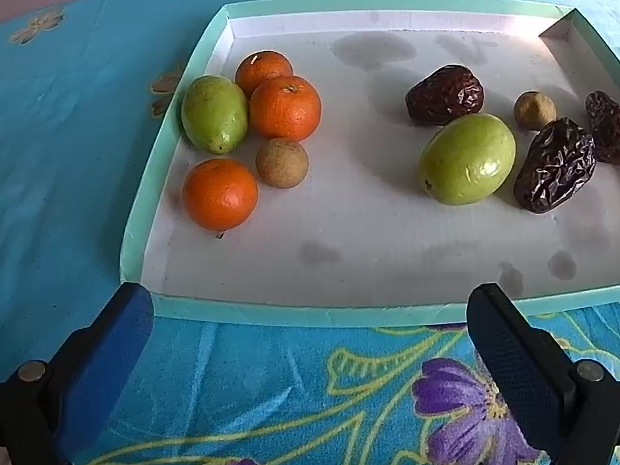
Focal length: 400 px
Would the NumPy slice img[:, :img.shape[1] // 2] include the wrinkled dark date? Answer: no
To separate the small brown round fruit near (282, 162) from the wrinkled dark date by inserting the gripper between them, on which side of the wrinkled dark date does it enter in the image, left or right? Answer: left
The arm must reach the larger green fruit near (468, 159), starting from the small brown round fruit near (282, 162); which direction across the image is that, left or right? Answer: right
